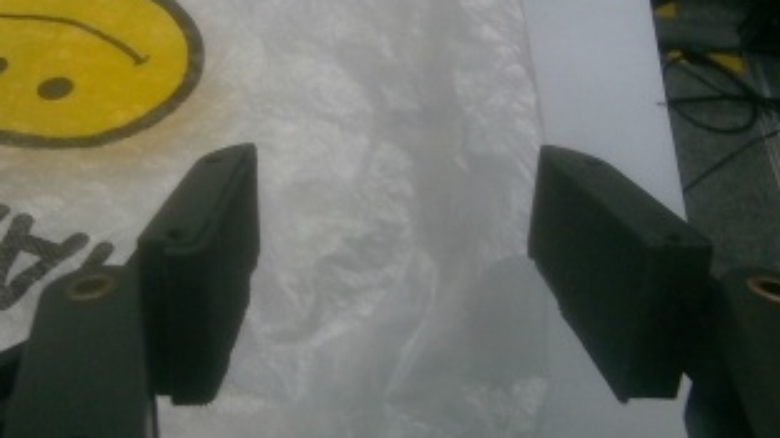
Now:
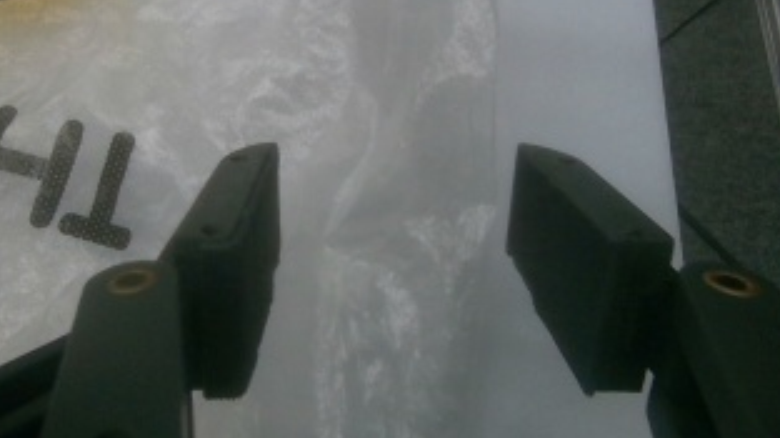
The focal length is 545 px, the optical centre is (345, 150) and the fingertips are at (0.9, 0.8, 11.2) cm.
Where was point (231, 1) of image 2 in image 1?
[308, 163]
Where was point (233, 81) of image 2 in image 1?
[307, 236]
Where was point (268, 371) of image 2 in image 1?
out of view
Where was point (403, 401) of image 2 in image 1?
out of view
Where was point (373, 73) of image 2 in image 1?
[434, 241]
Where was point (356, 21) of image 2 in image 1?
[420, 191]
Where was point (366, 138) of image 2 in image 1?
[426, 301]
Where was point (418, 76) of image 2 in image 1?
[478, 252]
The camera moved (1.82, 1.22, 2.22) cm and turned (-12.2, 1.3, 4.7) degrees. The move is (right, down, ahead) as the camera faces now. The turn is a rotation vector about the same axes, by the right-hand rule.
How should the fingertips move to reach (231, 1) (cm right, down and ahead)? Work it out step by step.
Match in image 1: (308, 163)
Lens distortion: small
Without the rotation = (308, 163) rotated by (12.2, -1.3, -4.7) degrees = (291, 49)
Disparity in x = 291 - 231 = 60 px
Pixels from centre = 291 - 345 = -54 px
Depth = (focal length × move right - pixels from centre × move ahead) / disparity = (545 × 1.82 - (-54) × 2.22) / 60 = (991.9 - (-119.88)) / 60 = 1111.78 / 60 = 18.5 cm
Right of the camera = (x - centre x) × depth / focal length = (231 - 345) × 18.5 / 545 = -3.9 cm
Down from the camera = (y - centre y) × depth / focal length = (1 - 150) × 18.5 / 545 = -5.1 cm
Offset = (right, down, depth) - fingertips = (-3.9, -5.1, 18.5) - (0.9, 0.8, 11.2) = (-4.8, -5.9, 7.3) cm
Would closing now pinch that exact spot? no
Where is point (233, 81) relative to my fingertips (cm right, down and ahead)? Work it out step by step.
Match in image 1: (307, 236)
Lens distortion: small
Without the rotation = (307, 236) rotated by (12.2, -1.3, -4.7) degrees = (297, 123)
Disparity in x = 297 - 233 = 64 px
Pixels from centre = 297 - 345 = -48 px
Depth = (focal length × move right - pixels from centre × move ahead) / disparity = (545 × 1.82 - (-48) × 2.22) / 64 = (991.9 - (-106.56)) / 64 = 1098.46 / 64 = 17.2 cm
Right of the camera = (x - centre x) × depth / focal length = (233 - 345) × 17.2 / 545 = -3.5 cm
Down from the camera = (y - centre y) × depth / focal length = (81 - 150) × 17.2 / 545 = -2.2 cm
Offset = (right, down, depth) - fingertips = (-3.5, -2.2, 17.2) - (0.9, 0.8, 11.2) = (-4.4, -3.0, 6.0) cm
Would closing now pinch that exact spot? no
